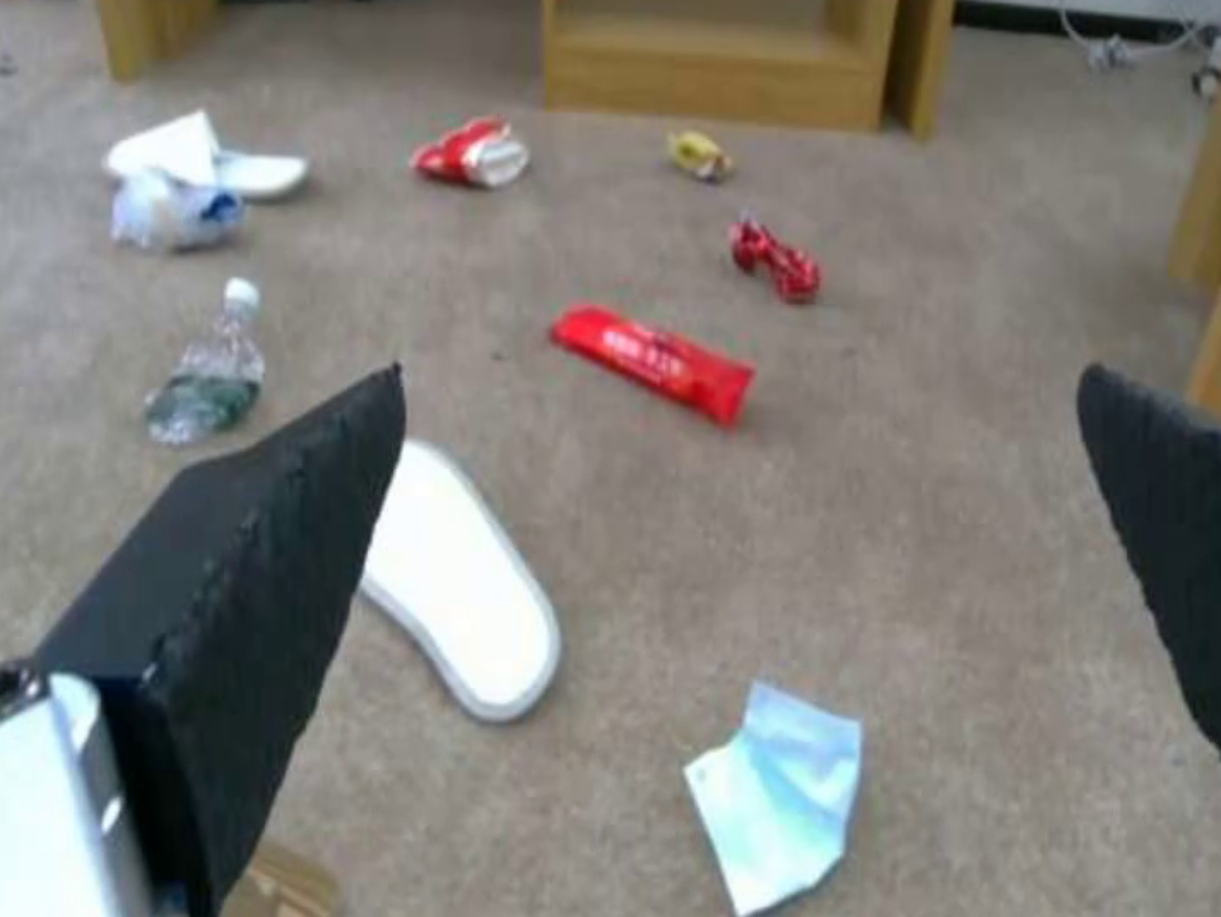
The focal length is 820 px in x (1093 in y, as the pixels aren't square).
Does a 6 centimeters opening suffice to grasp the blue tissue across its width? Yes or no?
no
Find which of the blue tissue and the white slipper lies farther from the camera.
white slipper
